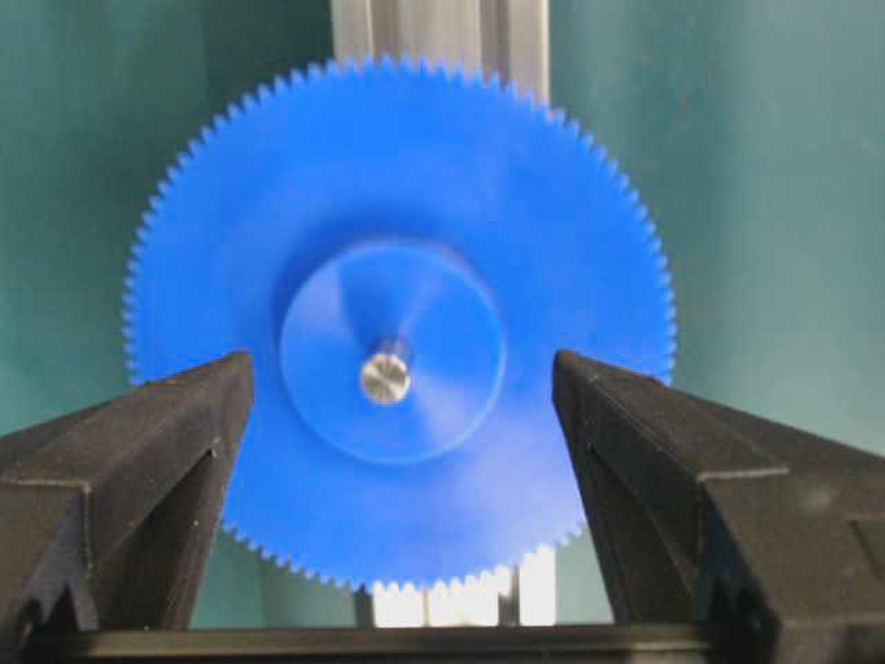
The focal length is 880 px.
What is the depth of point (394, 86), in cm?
22.4
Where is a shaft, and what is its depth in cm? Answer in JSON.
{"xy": [387, 376], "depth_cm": 21.6}
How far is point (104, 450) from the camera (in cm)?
11.0
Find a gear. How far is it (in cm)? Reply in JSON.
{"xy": [414, 179], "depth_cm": 22.8}
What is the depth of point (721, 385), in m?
0.293
